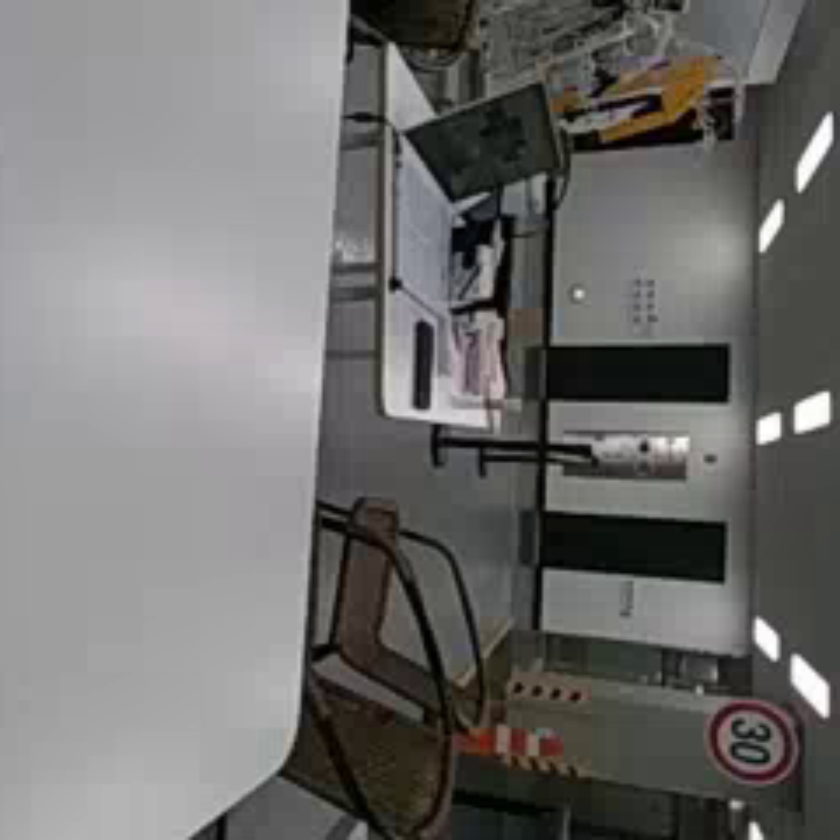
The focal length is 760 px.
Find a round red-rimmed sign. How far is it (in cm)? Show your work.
Location: (750, 726)
Endpoints: (754, 701), (754, 785)
Size in pixels = 785 − 701 = 84 px
Actual size ≈ 45.4 cm
Distance = focal length × actual size / size in pixels = 760 × 45.4 / 84 = 410.8 cm
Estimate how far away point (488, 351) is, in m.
1.741
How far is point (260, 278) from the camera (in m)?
0.534
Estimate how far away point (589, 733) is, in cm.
734.3
